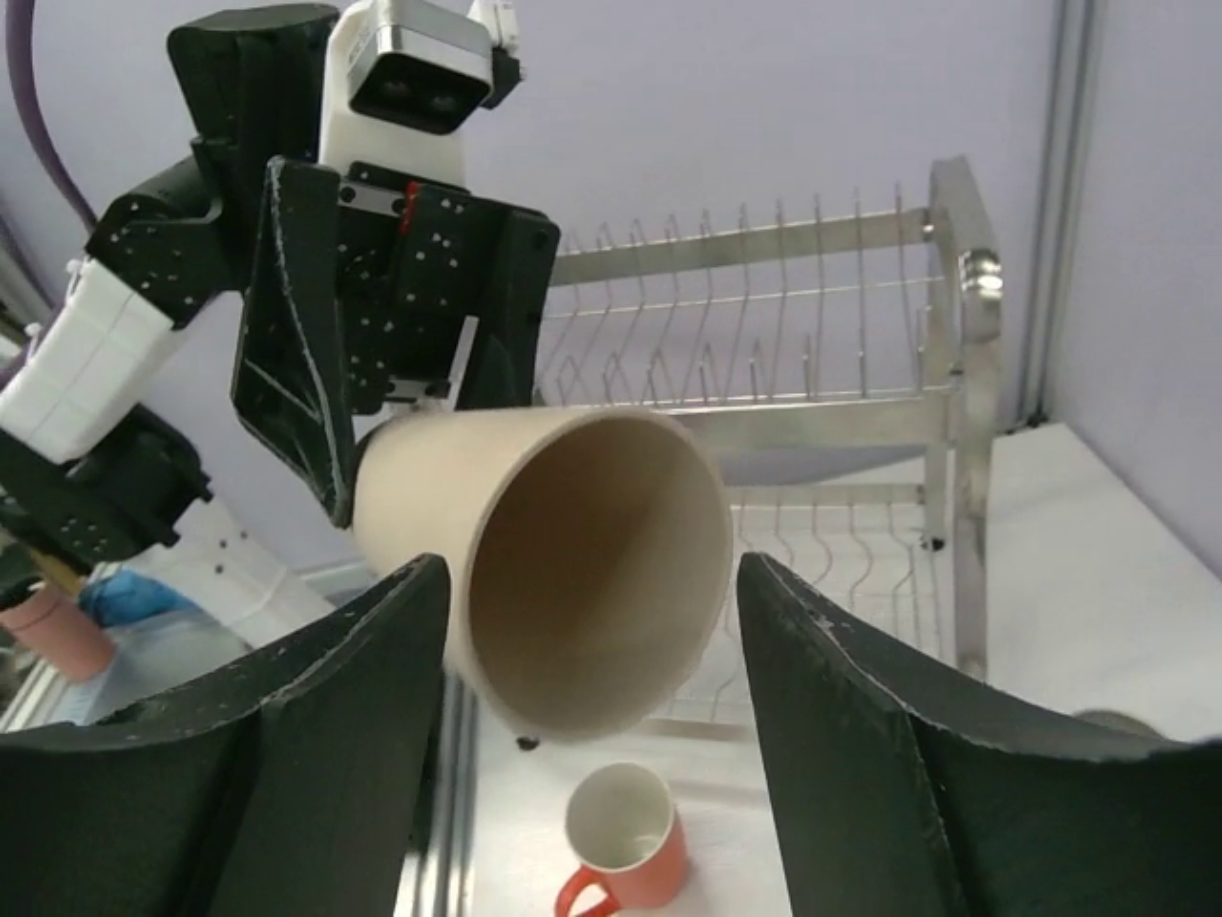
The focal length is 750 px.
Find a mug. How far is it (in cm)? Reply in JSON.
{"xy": [621, 820], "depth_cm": 57.7}
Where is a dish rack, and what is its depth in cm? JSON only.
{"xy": [812, 333], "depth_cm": 83.7}
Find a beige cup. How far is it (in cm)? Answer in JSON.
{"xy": [575, 520], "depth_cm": 22.3}
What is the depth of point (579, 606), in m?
0.218
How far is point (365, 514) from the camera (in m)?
0.232
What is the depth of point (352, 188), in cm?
27.1
